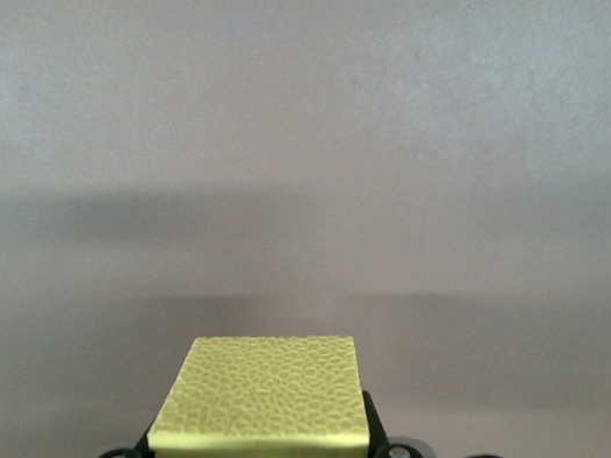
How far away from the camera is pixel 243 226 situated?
0.870ft

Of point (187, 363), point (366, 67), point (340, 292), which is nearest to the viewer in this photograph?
point (187, 363)

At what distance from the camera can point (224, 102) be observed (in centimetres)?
25.3

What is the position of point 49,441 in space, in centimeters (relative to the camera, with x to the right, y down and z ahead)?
(-17.4, 14.4, 29.7)

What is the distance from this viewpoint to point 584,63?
9.54 inches

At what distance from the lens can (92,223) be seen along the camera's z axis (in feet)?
0.881

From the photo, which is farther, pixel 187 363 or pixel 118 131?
pixel 118 131

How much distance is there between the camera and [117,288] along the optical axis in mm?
275

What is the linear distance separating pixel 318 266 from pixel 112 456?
17.1cm

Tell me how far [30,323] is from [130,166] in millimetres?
122

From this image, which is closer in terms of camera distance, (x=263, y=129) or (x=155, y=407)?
(x=263, y=129)

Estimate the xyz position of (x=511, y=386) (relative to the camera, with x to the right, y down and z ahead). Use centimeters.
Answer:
(12.7, 9.7, 27.7)

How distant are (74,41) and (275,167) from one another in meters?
0.131

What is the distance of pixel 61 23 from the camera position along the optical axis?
9.79 inches

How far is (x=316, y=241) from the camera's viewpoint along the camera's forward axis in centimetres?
26.5

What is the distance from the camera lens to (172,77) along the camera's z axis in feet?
0.826

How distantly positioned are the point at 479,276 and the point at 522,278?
2.5 cm

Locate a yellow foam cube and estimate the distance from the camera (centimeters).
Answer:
(264,411), 12.1 centimeters
